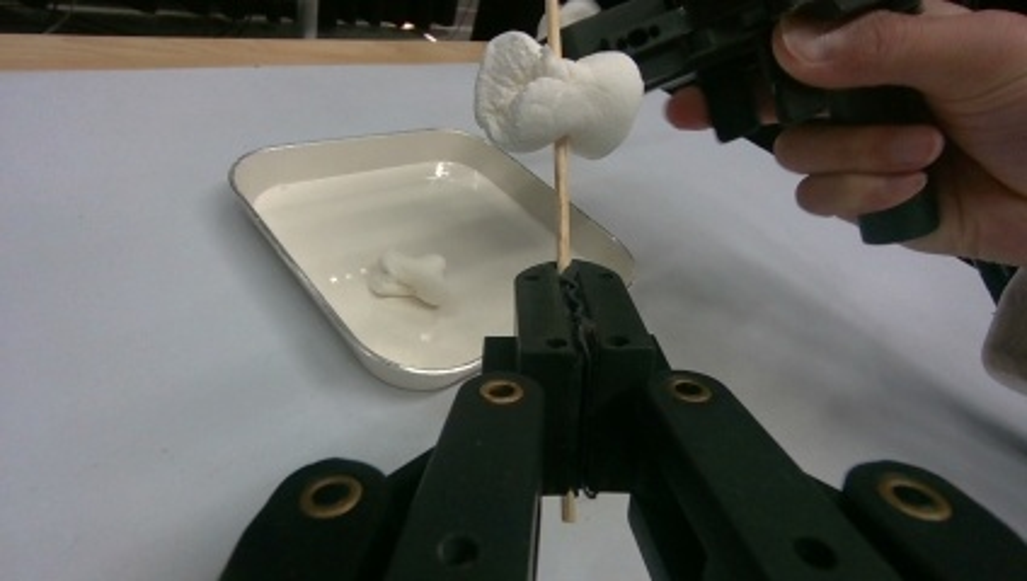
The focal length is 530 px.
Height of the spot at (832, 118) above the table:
0.114 m
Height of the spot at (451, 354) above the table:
0.000 m
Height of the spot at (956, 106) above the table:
0.133 m
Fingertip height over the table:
0.081 m
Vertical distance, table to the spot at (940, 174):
0.110 m
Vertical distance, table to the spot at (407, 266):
0.019 m
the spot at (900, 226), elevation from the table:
0.091 m
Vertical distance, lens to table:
0.155 m
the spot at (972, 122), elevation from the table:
0.130 m
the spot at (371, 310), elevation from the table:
0.000 m
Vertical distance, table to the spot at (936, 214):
0.099 m
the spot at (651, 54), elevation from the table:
0.118 m
